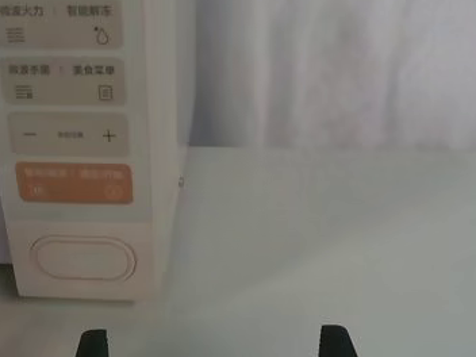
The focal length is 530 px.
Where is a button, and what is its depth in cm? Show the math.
Position in the image: (83, 260)
Edge pixels: (31, 255), (135, 262)
Apparent size = sqrt((135 - 31)**2 + (262 - 255)**2) = 104 px
True size ~ 5.7 cm
Depth = focal length * true size / apparent size = 530 * 5.7 / 104 = 29.0 cm
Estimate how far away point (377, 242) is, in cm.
37.7
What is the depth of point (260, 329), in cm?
30.1
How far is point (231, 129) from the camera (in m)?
0.601
